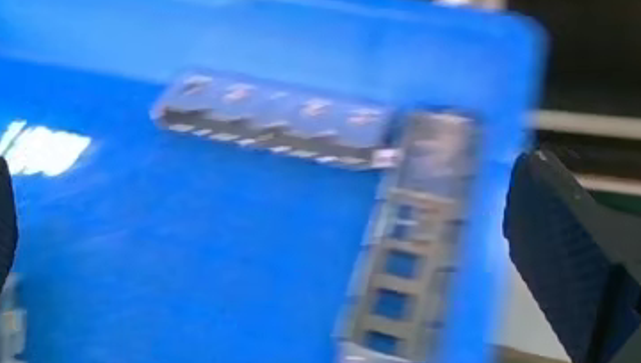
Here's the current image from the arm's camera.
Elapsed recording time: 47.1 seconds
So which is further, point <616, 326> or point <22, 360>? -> point <22, 360>
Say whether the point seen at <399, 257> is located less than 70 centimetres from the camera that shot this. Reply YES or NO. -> YES
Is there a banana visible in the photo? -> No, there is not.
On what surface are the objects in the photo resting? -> The objects are resting in a glossy blue plastic tray or bin.
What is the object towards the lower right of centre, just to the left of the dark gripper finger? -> It appears to be a long, greyish metal part with a row of rectangular openings.
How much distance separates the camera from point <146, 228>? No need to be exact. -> approx. 37 centimetres
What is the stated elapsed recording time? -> 47.1 seconds
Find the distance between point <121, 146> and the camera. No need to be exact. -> approx. 41 centimetres
